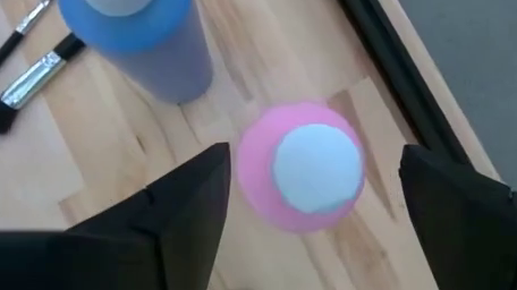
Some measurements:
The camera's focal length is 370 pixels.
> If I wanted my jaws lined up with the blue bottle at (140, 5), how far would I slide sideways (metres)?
left by 0.061
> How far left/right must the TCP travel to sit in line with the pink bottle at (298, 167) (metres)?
left by 0.005
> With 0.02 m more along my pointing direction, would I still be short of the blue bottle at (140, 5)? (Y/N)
Y.
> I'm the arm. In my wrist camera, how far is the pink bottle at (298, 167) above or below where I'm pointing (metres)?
down by 0.003
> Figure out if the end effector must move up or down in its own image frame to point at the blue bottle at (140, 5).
up
